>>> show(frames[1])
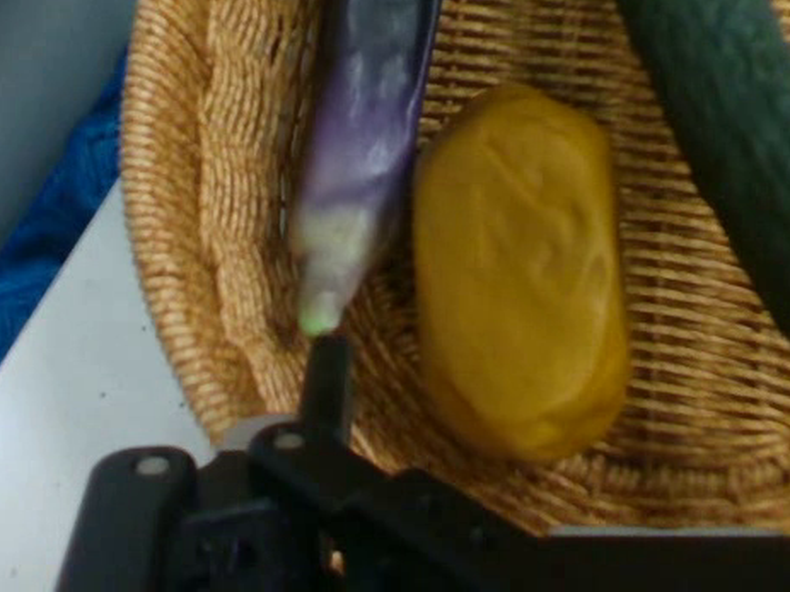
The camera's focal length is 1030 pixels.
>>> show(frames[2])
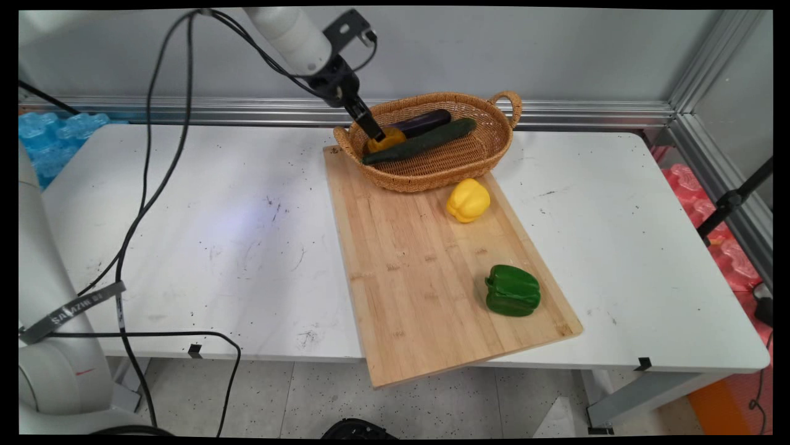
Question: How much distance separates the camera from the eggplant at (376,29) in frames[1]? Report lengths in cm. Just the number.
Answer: 28

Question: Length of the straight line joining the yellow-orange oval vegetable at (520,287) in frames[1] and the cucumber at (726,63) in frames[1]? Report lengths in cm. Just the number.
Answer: 7

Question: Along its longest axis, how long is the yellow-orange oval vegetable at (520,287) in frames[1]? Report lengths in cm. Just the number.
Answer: 10

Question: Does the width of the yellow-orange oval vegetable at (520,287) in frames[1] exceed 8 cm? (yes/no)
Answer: no

